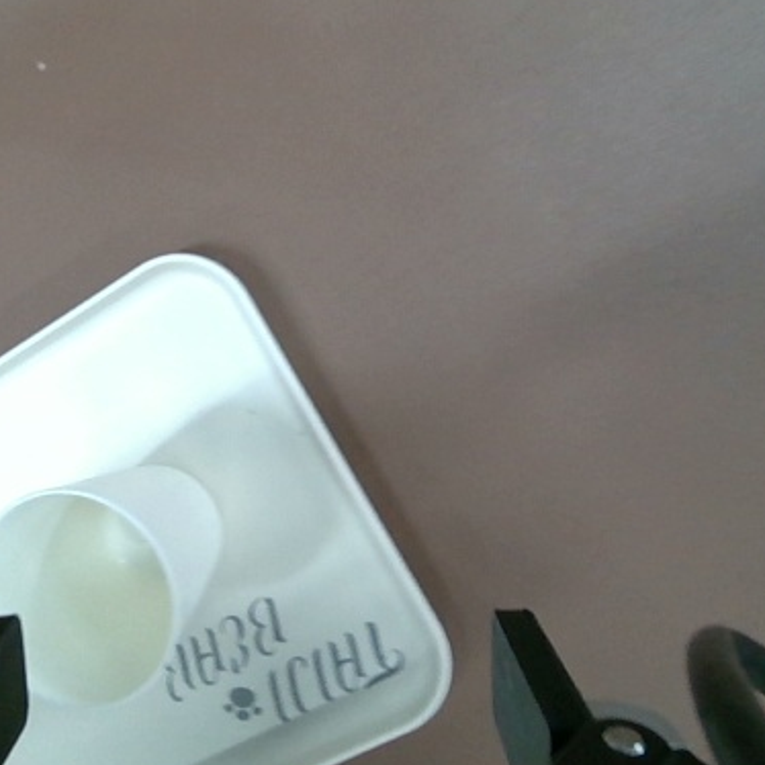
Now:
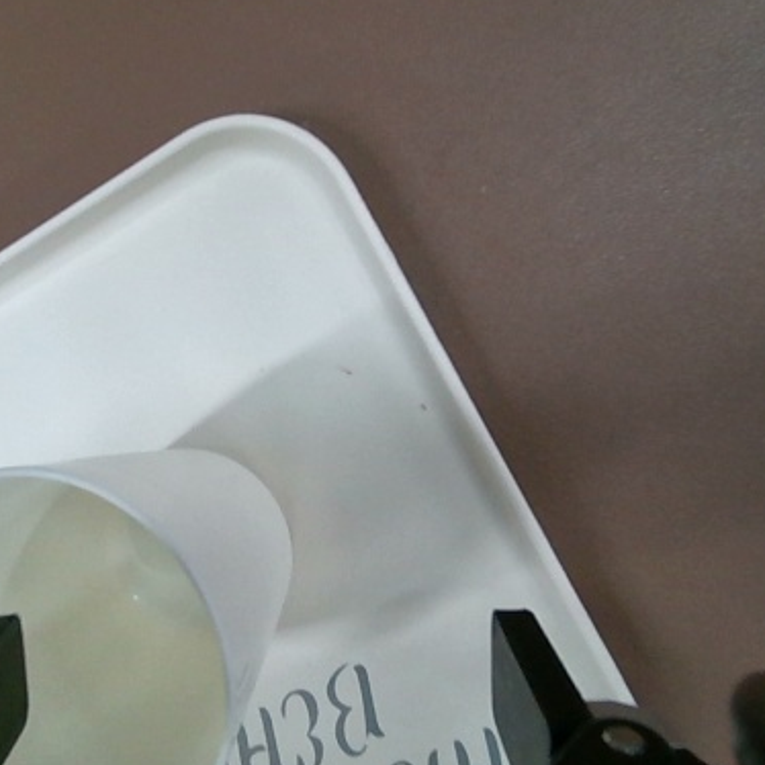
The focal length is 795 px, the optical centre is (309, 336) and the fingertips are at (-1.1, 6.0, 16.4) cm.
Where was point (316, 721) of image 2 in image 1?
[242, 635]
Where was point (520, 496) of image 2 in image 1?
[358, 489]
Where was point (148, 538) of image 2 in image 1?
[129, 525]
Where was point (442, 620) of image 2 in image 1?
[318, 566]
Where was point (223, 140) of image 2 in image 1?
[162, 270]
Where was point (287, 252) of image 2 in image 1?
[209, 339]
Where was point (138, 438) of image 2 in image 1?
[119, 461]
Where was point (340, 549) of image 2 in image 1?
[252, 524]
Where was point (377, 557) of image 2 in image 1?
[275, 528]
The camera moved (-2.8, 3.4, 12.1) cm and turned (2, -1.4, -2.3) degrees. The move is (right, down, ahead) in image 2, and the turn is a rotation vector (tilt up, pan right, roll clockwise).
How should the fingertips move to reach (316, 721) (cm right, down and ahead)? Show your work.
Match in image 1: (242, 635)
Lens distortion: small
Without the rotation = (242, 635) rotated by (-2, 1.4, 2.3) degrees = (248, 664)
Shift in x = 248 - 316 = -68 px
Pixels from centre = 248 - 309 = -61 px
Depth = (focal length × move right - pixels from centre × move ahead) / shift = (795 × (-2.8) - (-61) × 12.1) / (-68) = (-2226 - (-738.1)) / (-68) = -1487.9 / (-68) = 21.9 cm
Right of the camera = (x - centre x) × depth / focal length = (316 - 309) × 21.9 / 795 = 0.2 cm
Down from the camera = (y - centre y) × depth / focal length = (721 - 336) × 21.9 / 795 = 10.6 cm
Offset = (right, down, depth) - fingertips = (0.2, 10.6, 21.9) - (-1.1, 6.0, 16.4) = (1.3, 4.6, 5.5) cm
Would the fingertips close on that exact spot? no
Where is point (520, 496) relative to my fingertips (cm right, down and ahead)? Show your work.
Match in image 1: (358, 489)
Lens distortion: small
Without the rotation = (358, 489) rotated by (-2, 1.4, 2.3) degrees = (371, 521)
Shift in x = 371 - 520 = -149 px
Pixels from centre = 371 - 309 = 62 px
Depth = (focal length × move right - pixels from centre × move ahead) / shift = (795 × (-2.8) - 62 × 12.1) / (-149) = (-2226 - 750.2) / (-149) = -2976.2 / (-149) = 20.0 cm
Right of the camera = (x - centre x) × depth / focal length = (520 - 309) × 20.0 / 795 = 5.3 cm
Down from the camera = (y - centre y) × depth / focal length = (496 - 336) × 20.0 / 795 = 4.0 cm
Offset = (right, down, depth) - fingertips = (5.3, 4.0, 20.0) - (-1.1, 6.0, 16.4) = (6.4, -2.0, 3.6) cm
Would the fingertips close on that exact spot? no
